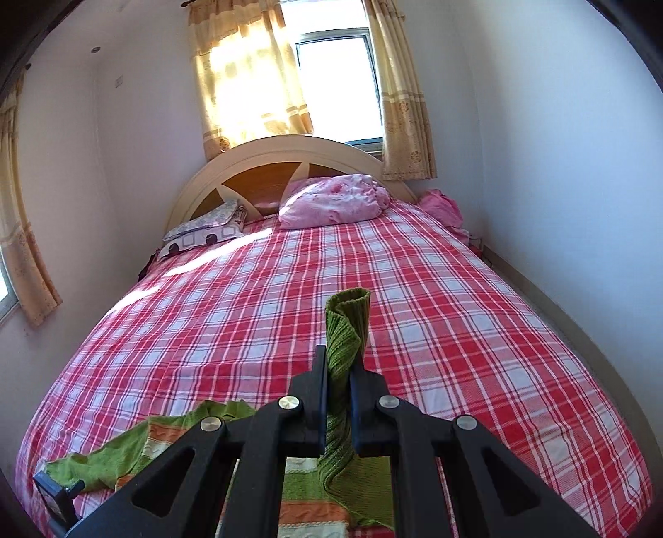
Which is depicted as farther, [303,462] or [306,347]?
[306,347]

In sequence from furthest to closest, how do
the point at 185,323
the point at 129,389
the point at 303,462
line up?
the point at 185,323, the point at 129,389, the point at 303,462

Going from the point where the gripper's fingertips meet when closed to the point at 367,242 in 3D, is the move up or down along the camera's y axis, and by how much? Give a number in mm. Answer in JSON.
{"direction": "up", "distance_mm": 200}

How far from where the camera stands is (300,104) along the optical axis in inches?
51.08

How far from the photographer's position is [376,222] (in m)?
1.156

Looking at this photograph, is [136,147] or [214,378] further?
[136,147]

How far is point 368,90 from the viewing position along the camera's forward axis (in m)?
1.339

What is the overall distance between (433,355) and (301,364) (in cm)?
25.3

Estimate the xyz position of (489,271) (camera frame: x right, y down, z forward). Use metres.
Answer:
(0.489, -0.040, 0.693)

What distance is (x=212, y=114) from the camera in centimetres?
126.4

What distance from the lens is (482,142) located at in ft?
4.732

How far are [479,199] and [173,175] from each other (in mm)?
2315

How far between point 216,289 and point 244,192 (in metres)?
0.963

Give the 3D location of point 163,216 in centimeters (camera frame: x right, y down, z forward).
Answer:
(-132.4, -52.9, 159.2)

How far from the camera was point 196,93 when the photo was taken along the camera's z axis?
1.193 meters

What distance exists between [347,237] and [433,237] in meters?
0.356

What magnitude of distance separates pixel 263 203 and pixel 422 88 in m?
1.369

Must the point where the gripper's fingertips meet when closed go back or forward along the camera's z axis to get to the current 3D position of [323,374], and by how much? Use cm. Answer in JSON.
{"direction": "back", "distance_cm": 3.8}

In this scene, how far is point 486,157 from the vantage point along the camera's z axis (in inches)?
57.63

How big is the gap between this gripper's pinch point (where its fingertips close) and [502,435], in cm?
33.9

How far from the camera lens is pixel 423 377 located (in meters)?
0.401

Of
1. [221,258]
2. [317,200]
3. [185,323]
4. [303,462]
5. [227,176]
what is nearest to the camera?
[303,462]

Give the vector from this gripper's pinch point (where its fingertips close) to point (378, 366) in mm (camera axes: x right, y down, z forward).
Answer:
(79, 114, 314)

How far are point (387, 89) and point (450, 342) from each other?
153.0 cm

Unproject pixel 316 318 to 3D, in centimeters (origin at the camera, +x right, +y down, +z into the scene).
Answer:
(-4.3, 8.0, 60.2)

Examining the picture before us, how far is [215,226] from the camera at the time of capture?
1.346m

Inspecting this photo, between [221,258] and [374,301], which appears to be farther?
[221,258]
